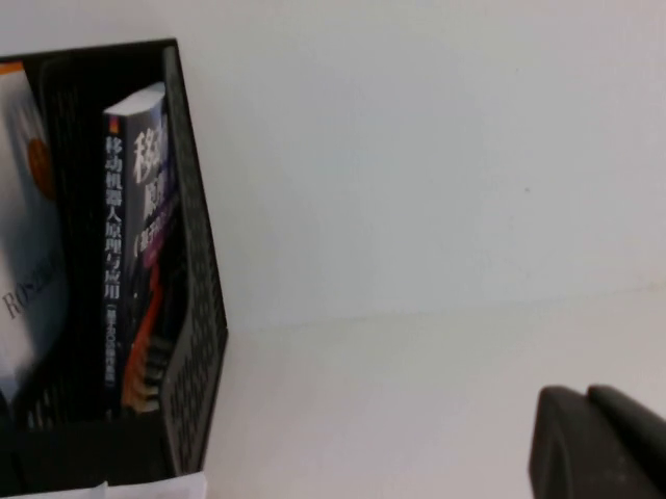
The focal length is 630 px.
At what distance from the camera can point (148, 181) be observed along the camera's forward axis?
0.42 metres

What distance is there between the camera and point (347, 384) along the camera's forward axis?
532 millimetres

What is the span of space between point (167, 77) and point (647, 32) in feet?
1.32

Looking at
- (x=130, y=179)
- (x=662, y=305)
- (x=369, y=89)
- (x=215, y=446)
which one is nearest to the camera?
(x=130, y=179)

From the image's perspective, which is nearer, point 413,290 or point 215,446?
point 215,446

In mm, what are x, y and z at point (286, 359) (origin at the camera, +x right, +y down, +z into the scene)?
(-41, 87, 576)

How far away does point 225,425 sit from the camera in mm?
493

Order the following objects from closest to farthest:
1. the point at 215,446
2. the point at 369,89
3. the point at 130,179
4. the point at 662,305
the point at 130,179
the point at 215,446
the point at 369,89
the point at 662,305

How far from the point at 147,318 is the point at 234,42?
0.24 metres

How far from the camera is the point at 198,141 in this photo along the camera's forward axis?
21.82 inches

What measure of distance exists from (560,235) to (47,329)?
0.46 metres

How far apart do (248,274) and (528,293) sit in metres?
0.28

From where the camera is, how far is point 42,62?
0.49 metres

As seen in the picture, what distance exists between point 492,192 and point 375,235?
11.7 centimetres

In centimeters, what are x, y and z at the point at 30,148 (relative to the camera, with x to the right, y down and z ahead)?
(-23.1, -9.0, 48.9)

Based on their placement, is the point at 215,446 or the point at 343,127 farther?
the point at 343,127

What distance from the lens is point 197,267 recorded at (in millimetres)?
491

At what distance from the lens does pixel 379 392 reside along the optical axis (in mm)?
518

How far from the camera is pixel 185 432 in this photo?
0.41m

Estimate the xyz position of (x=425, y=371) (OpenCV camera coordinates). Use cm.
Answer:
(8.1, 9.2, 54.1)

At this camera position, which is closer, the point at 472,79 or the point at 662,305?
the point at 472,79

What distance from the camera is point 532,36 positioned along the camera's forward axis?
53.7 centimetres

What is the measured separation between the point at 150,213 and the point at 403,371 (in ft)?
0.83
